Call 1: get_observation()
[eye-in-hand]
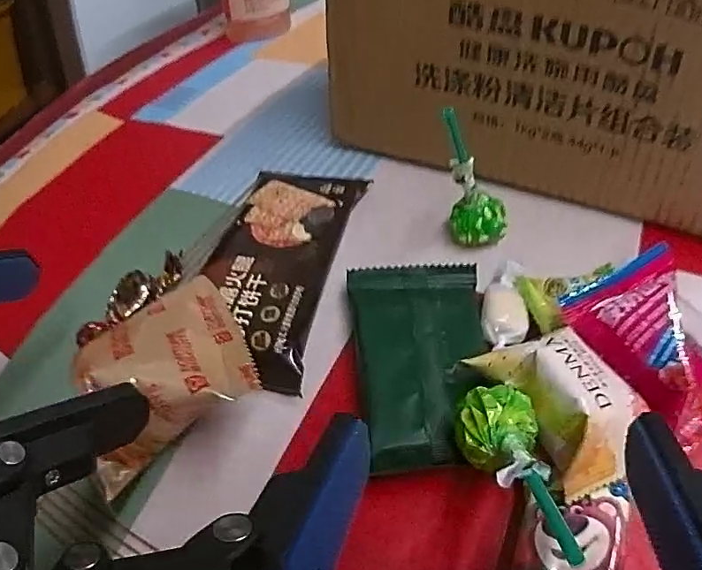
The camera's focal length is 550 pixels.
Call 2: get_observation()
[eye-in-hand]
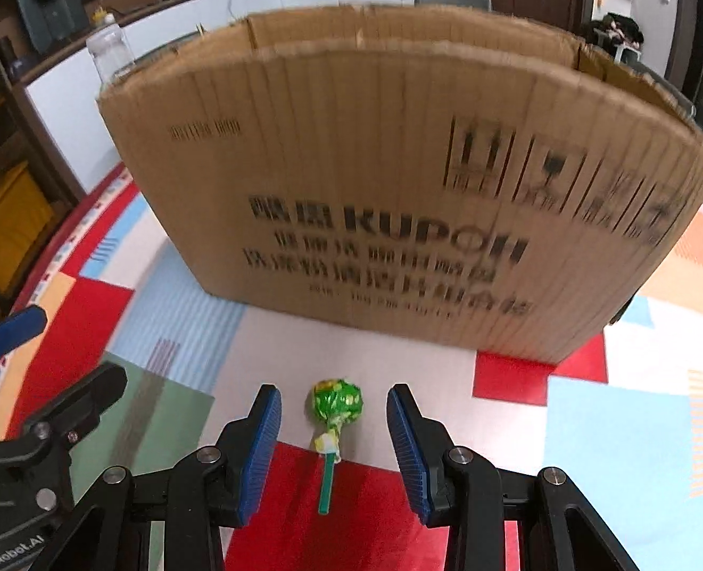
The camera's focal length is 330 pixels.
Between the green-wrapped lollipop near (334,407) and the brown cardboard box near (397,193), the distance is 10.0 centimetres.
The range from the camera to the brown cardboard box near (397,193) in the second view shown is 10.0 centimetres.
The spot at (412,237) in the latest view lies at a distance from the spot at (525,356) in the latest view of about 10.8 centimetres.
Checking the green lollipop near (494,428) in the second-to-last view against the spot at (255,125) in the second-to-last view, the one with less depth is the green lollipop near (494,428) in the second-to-last view.
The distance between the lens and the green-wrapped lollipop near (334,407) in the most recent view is 14.6 centimetres.
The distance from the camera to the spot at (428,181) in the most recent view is 9.3 centimetres.
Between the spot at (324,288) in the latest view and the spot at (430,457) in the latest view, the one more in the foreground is the spot at (430,457) in the latest view.
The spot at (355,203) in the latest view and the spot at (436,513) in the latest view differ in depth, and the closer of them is the spot at (436,513) in the latest view.
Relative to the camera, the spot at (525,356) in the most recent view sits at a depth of 16.4 centimetres.
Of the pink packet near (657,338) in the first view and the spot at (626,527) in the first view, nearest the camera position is the spot at (626,527) in the first view.
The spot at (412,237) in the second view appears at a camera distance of 11.5 centimetres.
